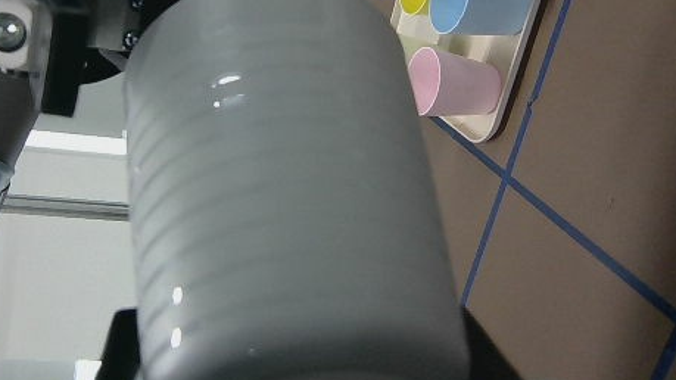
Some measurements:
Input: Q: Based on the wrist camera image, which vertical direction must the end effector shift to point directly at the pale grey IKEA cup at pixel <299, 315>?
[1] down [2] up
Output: 2
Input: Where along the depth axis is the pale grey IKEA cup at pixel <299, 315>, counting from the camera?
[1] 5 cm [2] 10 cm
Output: 2
